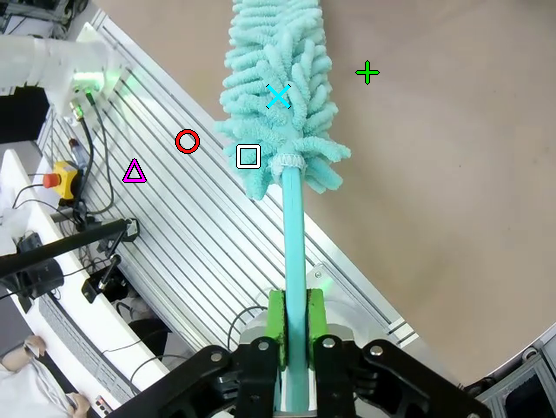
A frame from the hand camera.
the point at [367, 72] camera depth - 32.5 centimetres
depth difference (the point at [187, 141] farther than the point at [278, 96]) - 45.5 centimetres
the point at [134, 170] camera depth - 67.5 centimetres
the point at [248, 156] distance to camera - 15.3 centimetres
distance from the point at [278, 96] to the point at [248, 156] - 3.4 centimetres
